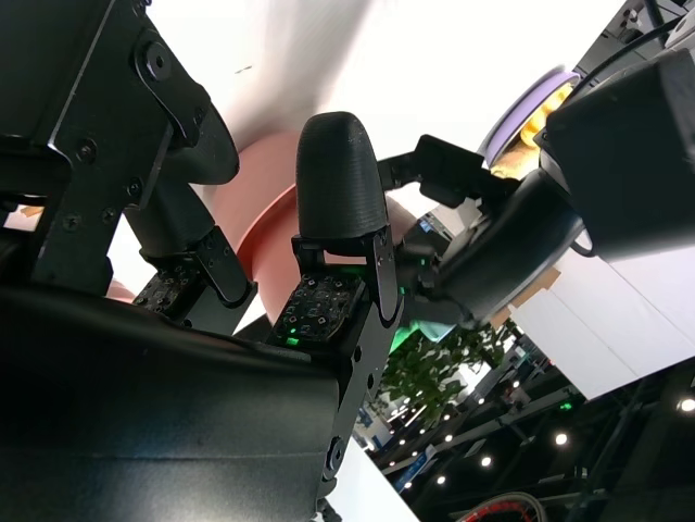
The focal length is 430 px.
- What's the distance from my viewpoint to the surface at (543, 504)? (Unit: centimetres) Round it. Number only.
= 339
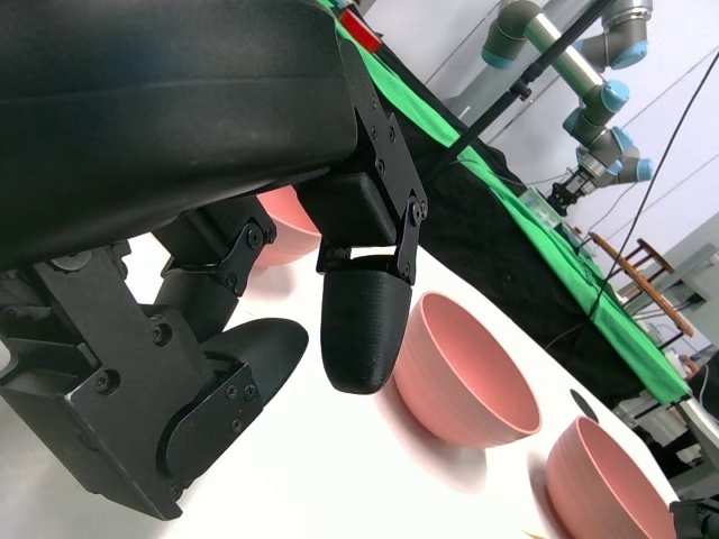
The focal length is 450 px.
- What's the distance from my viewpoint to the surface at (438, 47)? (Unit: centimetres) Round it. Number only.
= 200
